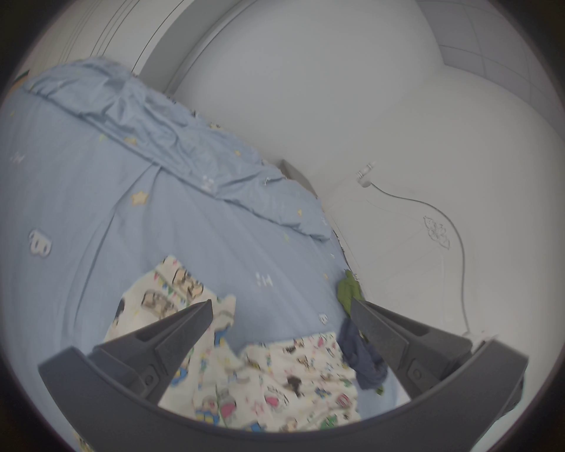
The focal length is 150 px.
> Could you estimate how far the spot at [318, 144] is from the camera?
1. 138.6cm 2. 96.5cm
1.
> Could you tell me how far apart the spot at [190, 133] and the spot at [207, 247] really are?
1. 35.5cm 2. 71.9cm
1.
> which one is more distant the spot at [281, 112] or the spot at [190, 133]
1. the spot at [190, 133] 2. the spot at [281, 112]
2.
> Is the spot at [352, 110] more distant from the camera than 75cm?
1. No 2. Yes
2.
